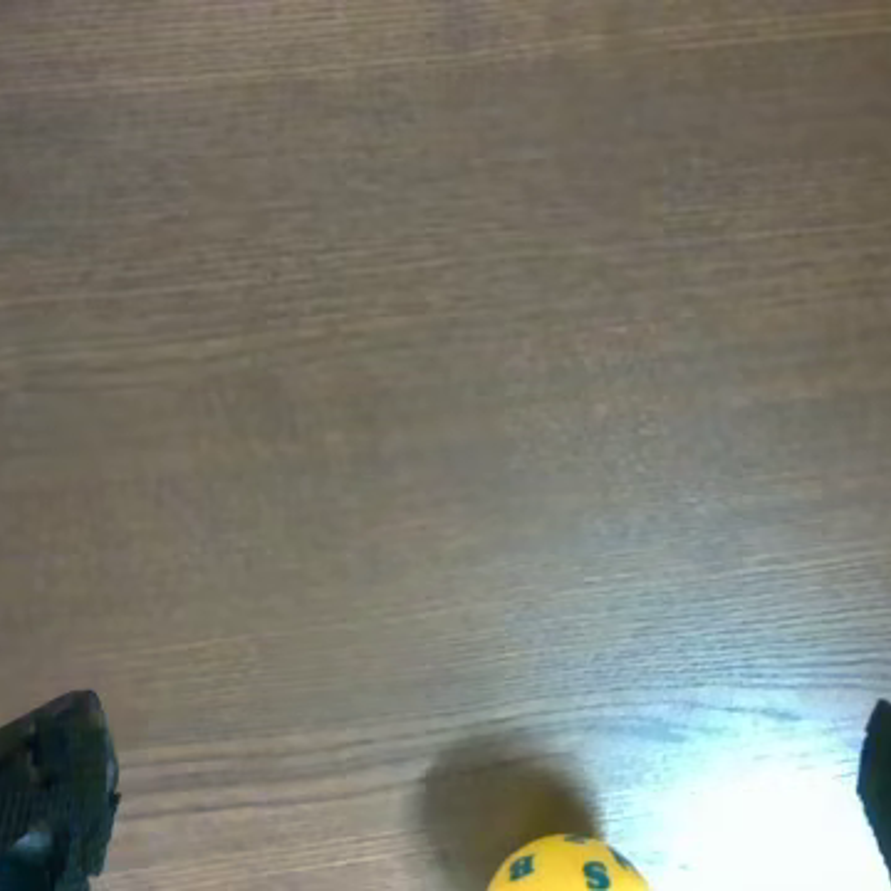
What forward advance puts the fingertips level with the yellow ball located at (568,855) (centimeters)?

12.9

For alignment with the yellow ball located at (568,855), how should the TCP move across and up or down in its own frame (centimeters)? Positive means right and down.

[2.5, 18.4]

